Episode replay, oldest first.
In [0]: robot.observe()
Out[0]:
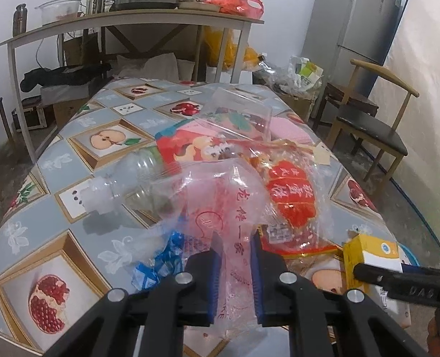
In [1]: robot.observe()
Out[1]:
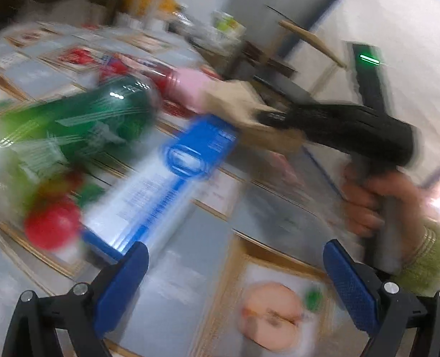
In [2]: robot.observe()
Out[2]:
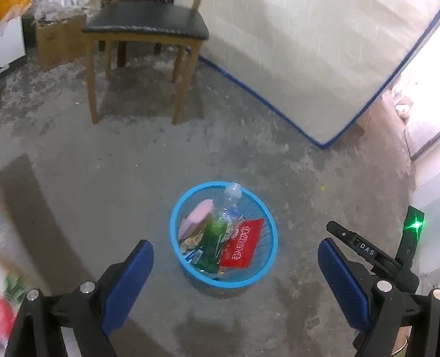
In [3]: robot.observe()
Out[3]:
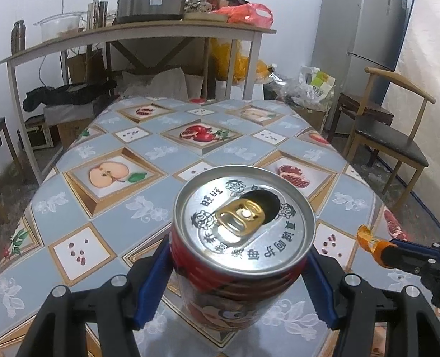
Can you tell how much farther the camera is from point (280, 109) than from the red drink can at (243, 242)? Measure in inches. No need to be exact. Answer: 22 inches behind.
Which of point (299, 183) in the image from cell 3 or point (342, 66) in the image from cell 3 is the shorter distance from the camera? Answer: I'd say point (299, 183) in the image from cell 3.
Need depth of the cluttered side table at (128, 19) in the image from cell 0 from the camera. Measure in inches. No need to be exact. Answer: About 25 inches from the camera.
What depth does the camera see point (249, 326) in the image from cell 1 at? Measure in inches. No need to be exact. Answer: Roughly 6 inches.
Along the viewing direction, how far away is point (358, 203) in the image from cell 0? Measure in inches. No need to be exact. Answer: Roughly 12 inches.
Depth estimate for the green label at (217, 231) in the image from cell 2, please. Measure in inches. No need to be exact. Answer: Depth: 19 inches.
